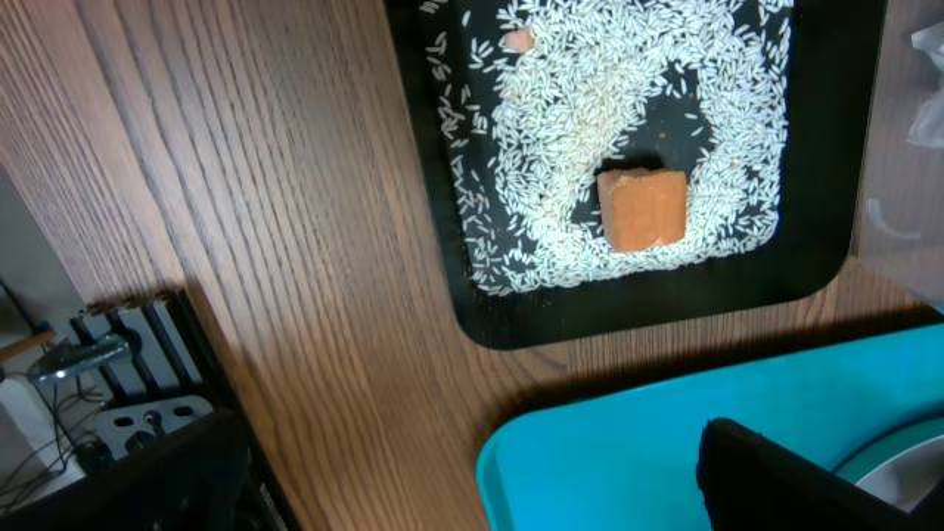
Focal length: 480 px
[request] Would you say the black tray at (772, 275) is left or right of the gripper? Return JSON.
[reply] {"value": "right"}
[request] What's the approach-axis offset to the black tray at (772, 275) from the fingertips in cm? Return JSON.
[reply] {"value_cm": 16.4}
